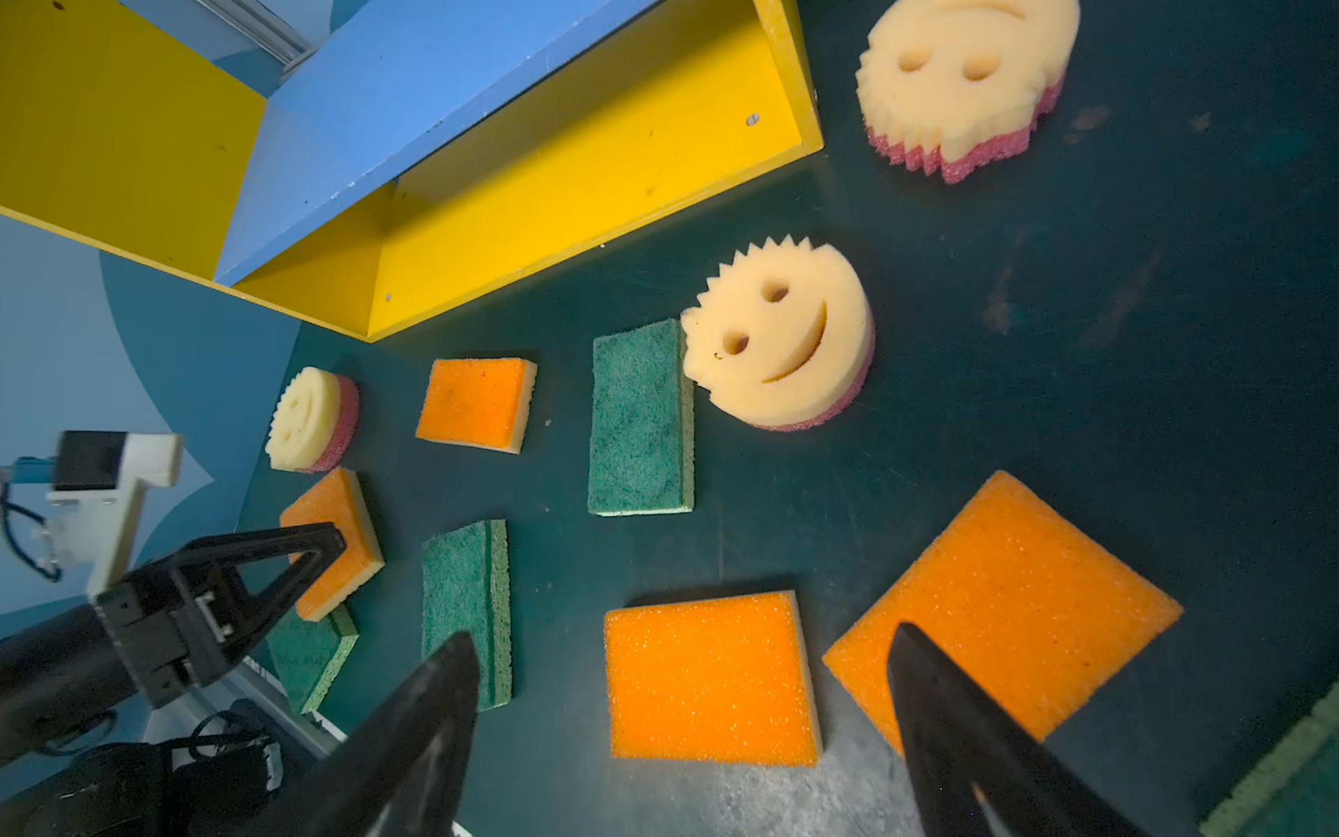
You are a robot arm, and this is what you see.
Query: Reading the picture like a line of English text, which of the smiley sponge at (778,326) or the orange-topped sponge at (1025,600) would you reach last?
Result: the orange-topped sponge
Query: If the image were rotated by two quarter turns, would the orange-topped sponge at (1025,600) sit on the left or right?
Result: left
Query: Sliding a ruler held flat across the picture from its top edge downward, which of the green sponge at (644,390) or the orange-topped sponge at (1025,600) does the ruler reach first?
Result: the green sponge
Query: Printing this photo line by line beginning at the top, would the orange-topped sponge at (1025,600) start printing later than the green sponge at (644,390)?
Result: yes
